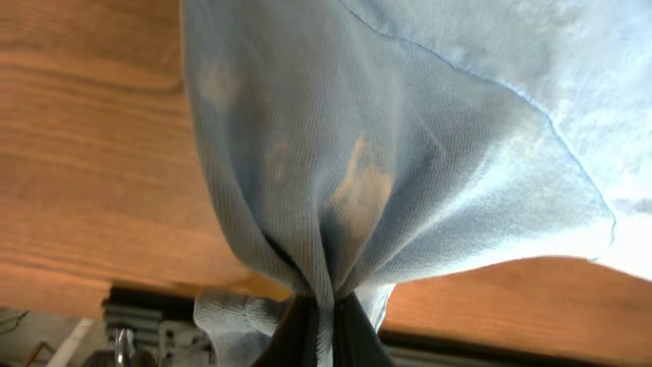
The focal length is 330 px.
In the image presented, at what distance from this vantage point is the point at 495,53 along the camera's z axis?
16.5 cm

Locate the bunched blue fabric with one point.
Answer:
(336, 194)

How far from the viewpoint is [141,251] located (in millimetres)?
272

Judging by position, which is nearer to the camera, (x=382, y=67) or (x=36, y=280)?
(x=382, y=67)

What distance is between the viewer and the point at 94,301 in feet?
1.005

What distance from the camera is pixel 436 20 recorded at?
0.530ft

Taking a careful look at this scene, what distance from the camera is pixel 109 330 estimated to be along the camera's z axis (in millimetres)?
293

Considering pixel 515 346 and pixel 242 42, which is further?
pixel 515 346

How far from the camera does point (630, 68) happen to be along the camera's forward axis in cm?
16.6

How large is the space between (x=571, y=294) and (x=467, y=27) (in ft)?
0.897

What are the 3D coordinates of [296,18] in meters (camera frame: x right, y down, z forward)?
(-0.015, -0.081, 0.161)

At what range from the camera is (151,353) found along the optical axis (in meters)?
0.306

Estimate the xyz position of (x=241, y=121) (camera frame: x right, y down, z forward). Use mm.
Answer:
(-45, -33, 175)

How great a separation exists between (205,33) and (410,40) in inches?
4.10

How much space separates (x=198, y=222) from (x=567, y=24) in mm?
260

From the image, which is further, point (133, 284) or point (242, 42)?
point (133, 284)

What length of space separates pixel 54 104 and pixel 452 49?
0.236 meters

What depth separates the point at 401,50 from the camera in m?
0.165
